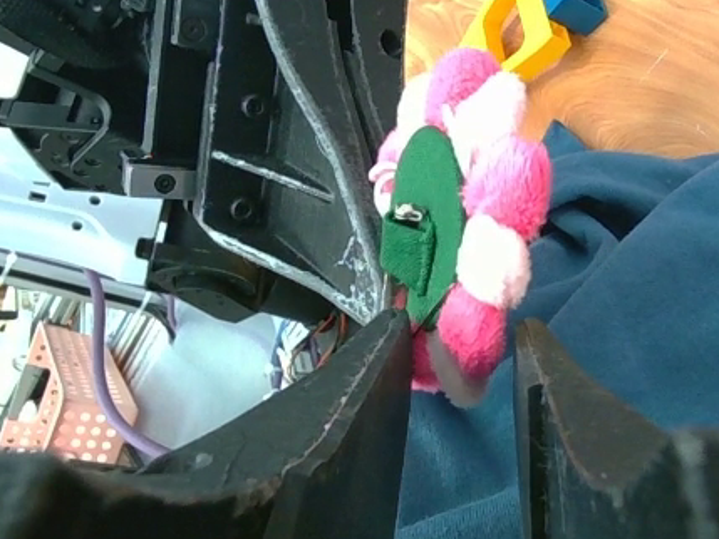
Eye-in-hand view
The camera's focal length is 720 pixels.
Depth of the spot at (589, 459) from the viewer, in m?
0.071

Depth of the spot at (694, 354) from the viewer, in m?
0.170

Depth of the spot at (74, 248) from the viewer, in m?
0.469

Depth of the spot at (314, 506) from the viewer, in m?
0.077

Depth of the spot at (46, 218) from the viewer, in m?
0.456

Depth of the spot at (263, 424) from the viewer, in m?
0.091

